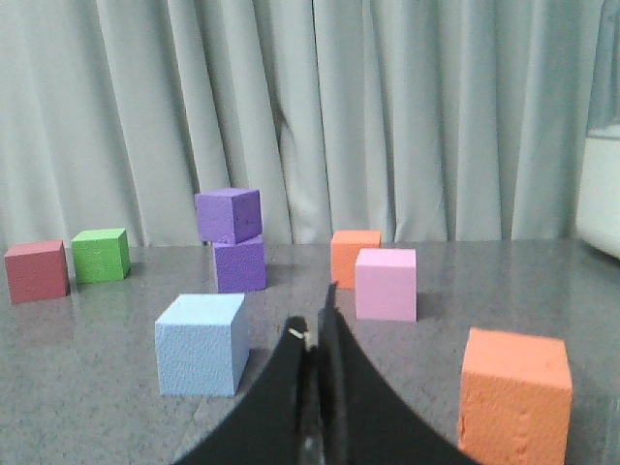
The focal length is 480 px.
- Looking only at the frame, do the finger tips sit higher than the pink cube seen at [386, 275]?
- Nope
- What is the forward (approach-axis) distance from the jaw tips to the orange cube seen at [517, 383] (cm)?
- ~12.6 cm
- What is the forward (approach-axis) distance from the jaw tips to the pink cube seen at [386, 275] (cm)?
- ~33.7 cm
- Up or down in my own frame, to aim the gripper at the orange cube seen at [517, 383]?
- Down
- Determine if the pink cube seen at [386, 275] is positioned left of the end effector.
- Nope
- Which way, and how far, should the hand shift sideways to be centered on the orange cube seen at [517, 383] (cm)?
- Right by 11.5 cm
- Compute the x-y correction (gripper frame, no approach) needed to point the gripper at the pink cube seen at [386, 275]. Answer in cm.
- Right by 7.5 cm, then down by 15.1 cm
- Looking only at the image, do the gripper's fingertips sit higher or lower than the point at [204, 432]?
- Higher
